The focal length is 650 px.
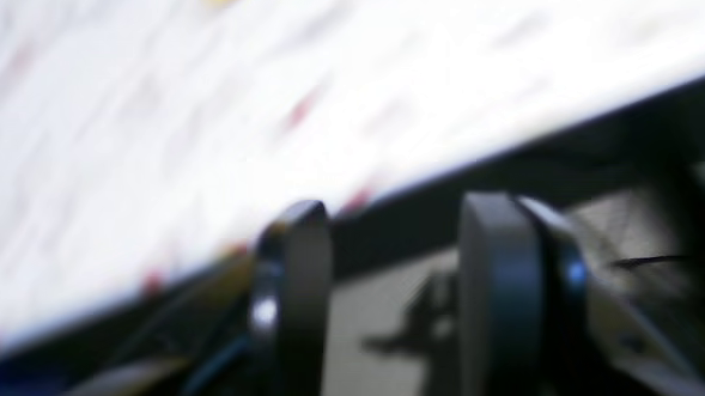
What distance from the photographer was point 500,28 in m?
0.189

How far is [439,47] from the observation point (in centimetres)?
19.5

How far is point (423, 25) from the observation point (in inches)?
7.78

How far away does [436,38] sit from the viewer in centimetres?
19.6

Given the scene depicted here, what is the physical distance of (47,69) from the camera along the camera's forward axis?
25.5cm

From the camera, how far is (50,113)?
0.254 m

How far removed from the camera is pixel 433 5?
7.75 inches

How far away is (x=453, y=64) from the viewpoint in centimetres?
19.3

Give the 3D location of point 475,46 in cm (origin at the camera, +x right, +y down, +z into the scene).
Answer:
(3.6, -4.3, 19.1)

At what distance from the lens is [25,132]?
25.8 centimetres
